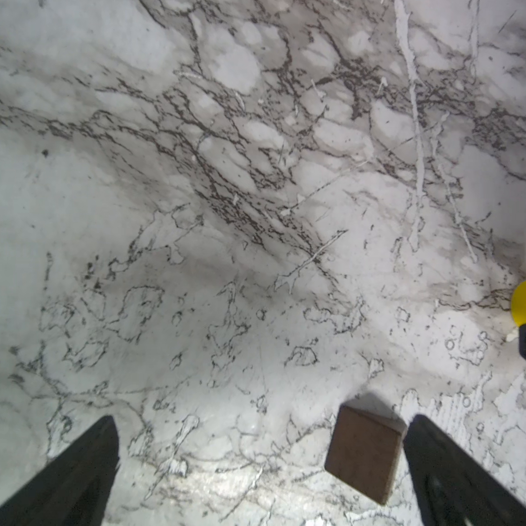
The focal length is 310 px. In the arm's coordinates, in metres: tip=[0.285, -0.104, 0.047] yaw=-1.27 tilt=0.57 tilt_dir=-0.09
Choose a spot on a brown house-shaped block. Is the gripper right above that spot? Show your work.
Brown house-shaped block: pixel (363, 452)
Where the gripper would land: (233, 387)
Error right in the image ≈ 0.058 m
Error up in the image ≈ -0.027 m
Image right, in the arm's axes = (cos(yaw), sin(yaw)) = (cos(-1.27), sin(-1.27)) = (0.296, -0.955)
Image up, in the arm's axes = (-sin(yaw), cos(yaw)) = (0.955, 0.296)
Move = error right × image right + error up × image up = 0.058 × (0.296, -0.955) + (-0.027) × (0.955, 0.296) = (-0.009, -0.063) m
Goal = tip + move = (0.285, -0.104) + (-0.009, -0.063) = (0.276, -0.167) m
Distance to move = √((-0.009)² + (-0.063)²) = 0.064 m
Lined up (within 0.02 m)? 0.064 ≥ 0.02, so no
